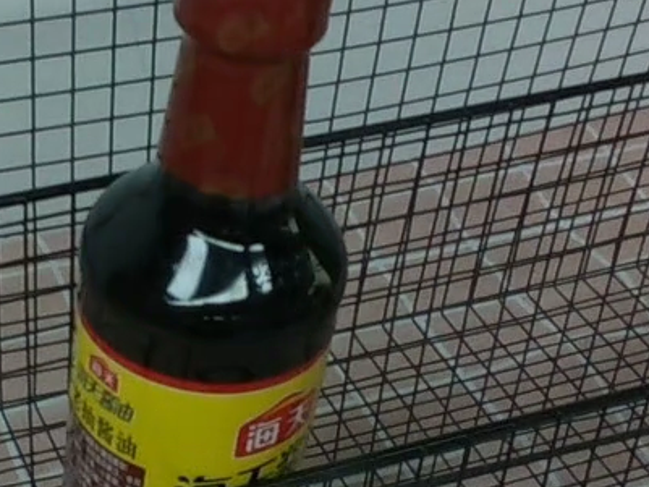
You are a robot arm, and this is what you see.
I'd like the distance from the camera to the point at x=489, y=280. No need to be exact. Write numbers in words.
Twenty-seven inches

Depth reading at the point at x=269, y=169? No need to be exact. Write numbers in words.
Twelve inches

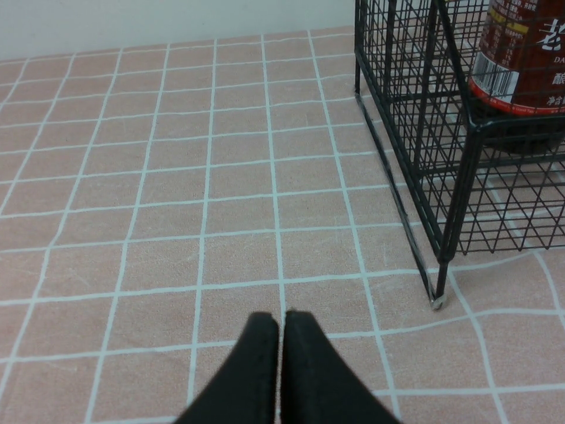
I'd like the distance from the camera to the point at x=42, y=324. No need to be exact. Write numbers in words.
Twelve inches

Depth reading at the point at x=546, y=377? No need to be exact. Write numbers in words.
Ten inches

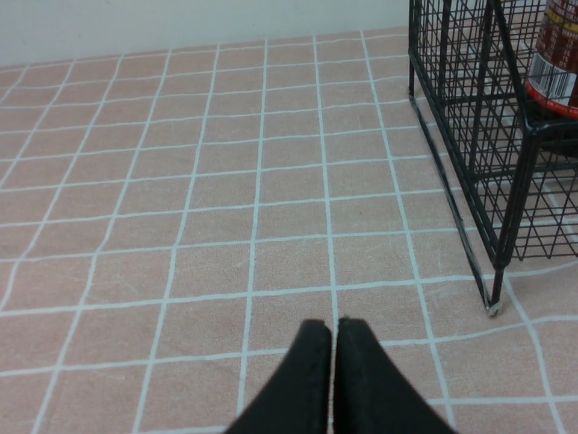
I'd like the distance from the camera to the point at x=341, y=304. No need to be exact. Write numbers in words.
Twelve inches

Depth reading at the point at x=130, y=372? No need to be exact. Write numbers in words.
Eleven inches

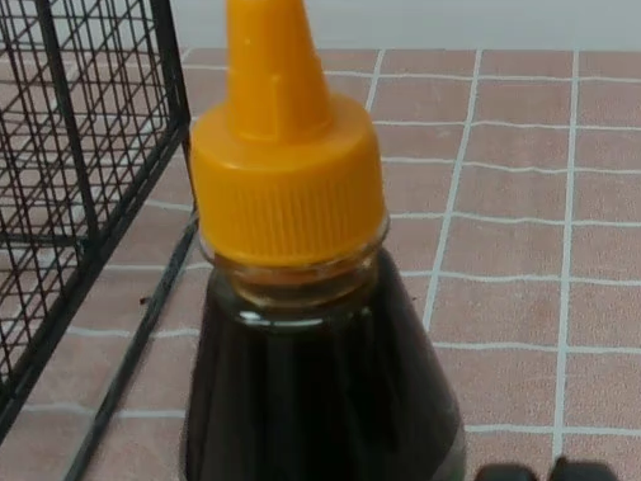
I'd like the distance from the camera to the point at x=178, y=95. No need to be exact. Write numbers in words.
Eighteen inches

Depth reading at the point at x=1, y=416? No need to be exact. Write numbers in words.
Thirteen inches

